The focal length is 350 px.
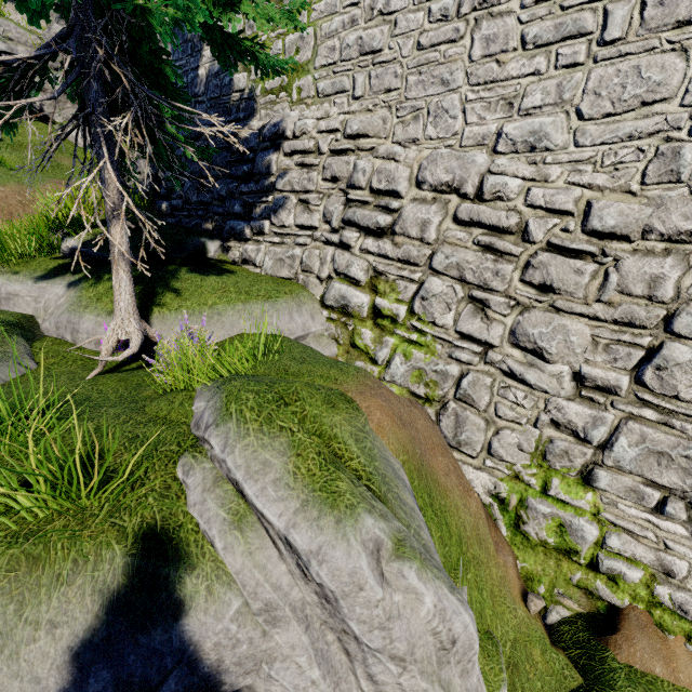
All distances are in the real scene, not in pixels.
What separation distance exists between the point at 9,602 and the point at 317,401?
6.47ft

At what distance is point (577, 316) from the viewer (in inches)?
164

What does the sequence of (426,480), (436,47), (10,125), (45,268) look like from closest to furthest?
(426,480), (10,125), (436,47), (45,268)

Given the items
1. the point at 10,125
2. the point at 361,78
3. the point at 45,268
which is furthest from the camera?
the point at 45,268

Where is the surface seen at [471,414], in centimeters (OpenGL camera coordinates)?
(174, -95, -479)

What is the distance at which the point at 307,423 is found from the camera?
2.67m

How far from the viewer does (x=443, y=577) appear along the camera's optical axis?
7.13 ft

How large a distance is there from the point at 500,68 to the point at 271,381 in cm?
501

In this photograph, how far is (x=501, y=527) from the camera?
4.62 meters

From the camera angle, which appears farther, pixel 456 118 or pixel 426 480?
pixel 456 118

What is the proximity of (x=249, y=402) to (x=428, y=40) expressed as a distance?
19.0 ft

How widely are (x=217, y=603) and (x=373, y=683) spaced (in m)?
1.06

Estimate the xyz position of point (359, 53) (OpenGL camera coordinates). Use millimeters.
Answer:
(223, 4821, -5703)

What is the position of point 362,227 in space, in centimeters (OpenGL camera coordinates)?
(27, 188, -550)

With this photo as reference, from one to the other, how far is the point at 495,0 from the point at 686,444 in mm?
5792

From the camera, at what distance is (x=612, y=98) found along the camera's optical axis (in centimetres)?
394

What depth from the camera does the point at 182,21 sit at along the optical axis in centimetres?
411

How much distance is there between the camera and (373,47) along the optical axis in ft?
18.2

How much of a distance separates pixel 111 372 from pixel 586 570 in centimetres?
660

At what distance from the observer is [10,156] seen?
35.8 feet

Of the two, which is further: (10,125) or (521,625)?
(10,125)

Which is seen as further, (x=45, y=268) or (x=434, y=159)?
(x=45, y=268)

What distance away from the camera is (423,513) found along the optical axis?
10.6 ft
